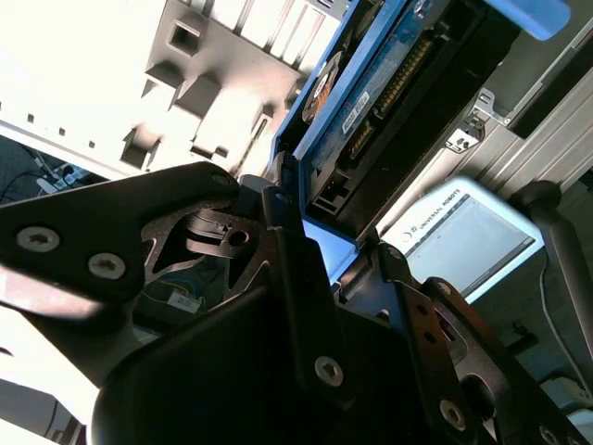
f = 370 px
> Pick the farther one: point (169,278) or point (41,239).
point (169,278)
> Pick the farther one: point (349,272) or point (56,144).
point (56,144)
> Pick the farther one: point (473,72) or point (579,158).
point (579,158)
